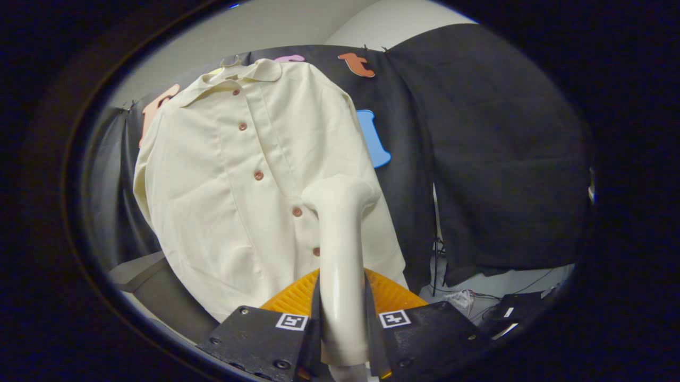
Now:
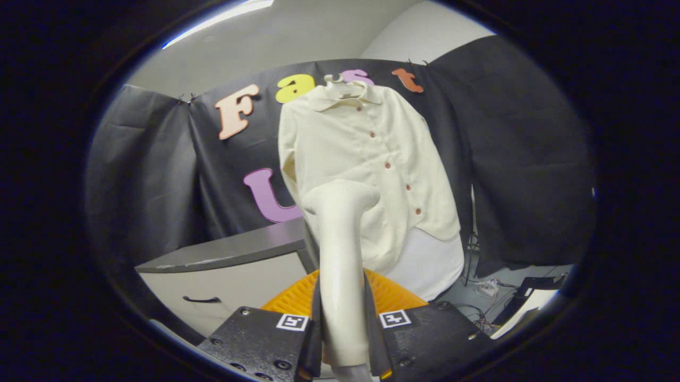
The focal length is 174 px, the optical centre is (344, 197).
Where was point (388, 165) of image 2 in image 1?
[258, 175]
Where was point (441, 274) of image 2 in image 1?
hidden
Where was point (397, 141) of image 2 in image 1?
[287, 132]
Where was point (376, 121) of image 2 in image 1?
[257, 105]
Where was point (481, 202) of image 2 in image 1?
[444, 204]
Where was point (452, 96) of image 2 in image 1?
[411, 82]
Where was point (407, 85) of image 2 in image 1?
[354, 69]
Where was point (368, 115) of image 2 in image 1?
[247, 98]
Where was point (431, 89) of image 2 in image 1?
[386, 75]
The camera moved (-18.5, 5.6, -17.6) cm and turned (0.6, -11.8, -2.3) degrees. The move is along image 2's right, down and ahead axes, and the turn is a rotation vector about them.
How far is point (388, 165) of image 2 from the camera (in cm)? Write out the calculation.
Same point in image 1: (258, 175)
Lens distortion: too large to triangulate
Depth by eye: about 42.6 cm
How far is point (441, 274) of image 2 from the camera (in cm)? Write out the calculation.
Same point in image 1: hidden, so can't triangulate
Depth by eye: about 42.2 cm
